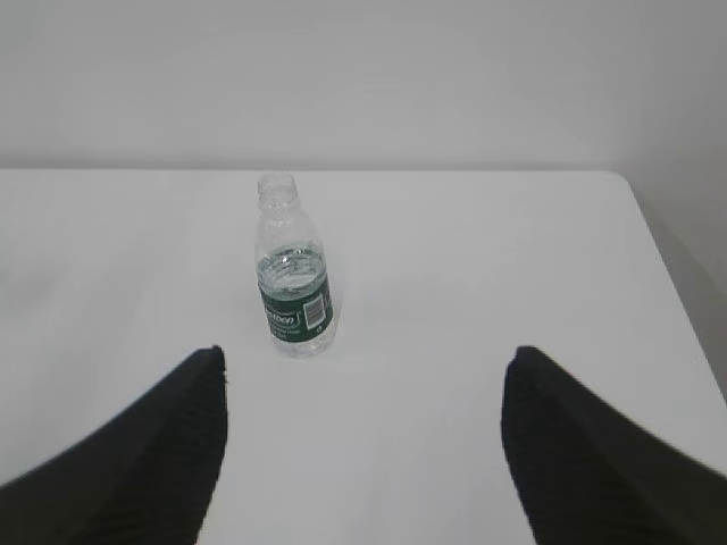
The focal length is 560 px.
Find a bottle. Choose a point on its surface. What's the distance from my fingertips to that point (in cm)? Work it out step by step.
Where the fingertips would meet: pixel (360, 368), depth ≈ 12.1 cm
Bottle: pixel (289, 246), depth ≈ 46.4 cm
Forward = object depth − fingertip depth = 46.4 − 12.1 = 34.3 cm
Right of the fingertips ≈ -6.3 cm
Down from the fingertips ≈ -2.9 cm
Straight-line distance = √(forward² + right² + down²) = √(34.3² + (-6.3)² + (-2.9)²) = 35.0 cm
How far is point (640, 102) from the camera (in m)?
0.66
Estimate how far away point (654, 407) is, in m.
0.45
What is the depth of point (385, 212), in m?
0.68
